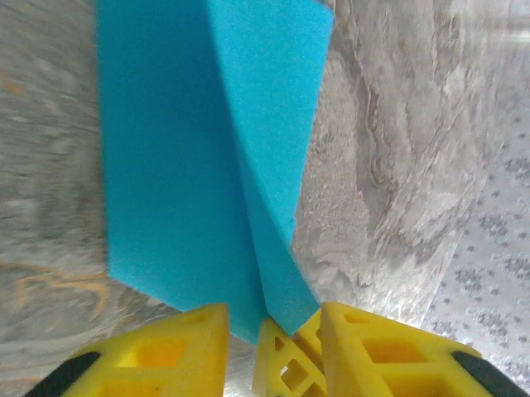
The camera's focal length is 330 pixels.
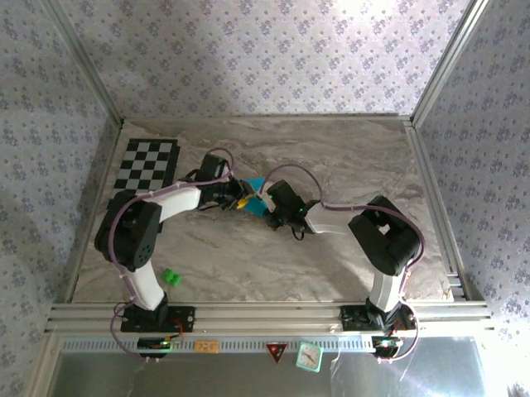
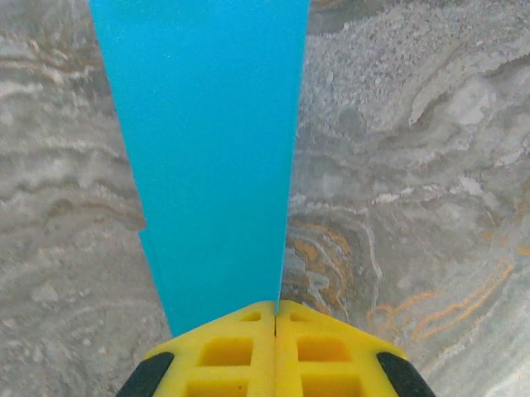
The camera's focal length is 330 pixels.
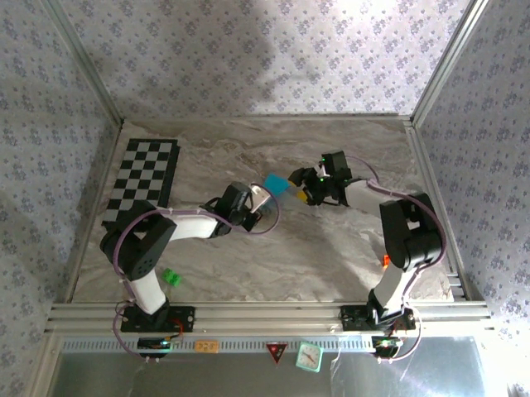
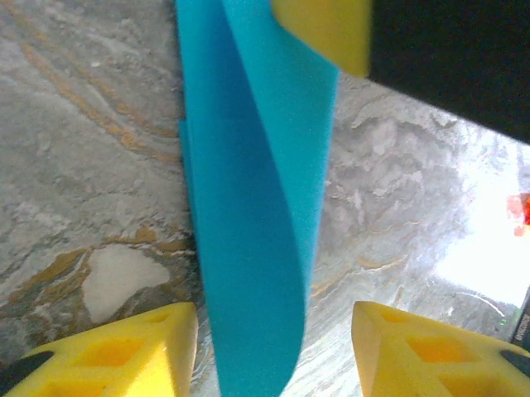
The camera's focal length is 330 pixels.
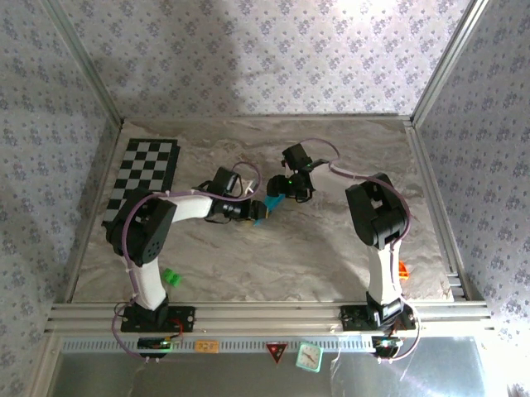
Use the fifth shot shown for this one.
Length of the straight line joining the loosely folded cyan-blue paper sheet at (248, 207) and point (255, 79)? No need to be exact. About 34 millimetres
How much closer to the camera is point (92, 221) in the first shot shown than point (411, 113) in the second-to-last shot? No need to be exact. 76 millimetres
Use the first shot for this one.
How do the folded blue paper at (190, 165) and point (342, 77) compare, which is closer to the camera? The folded blue paper at (190, 165)
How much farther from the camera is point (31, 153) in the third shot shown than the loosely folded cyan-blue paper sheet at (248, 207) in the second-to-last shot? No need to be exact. 52 millimetres
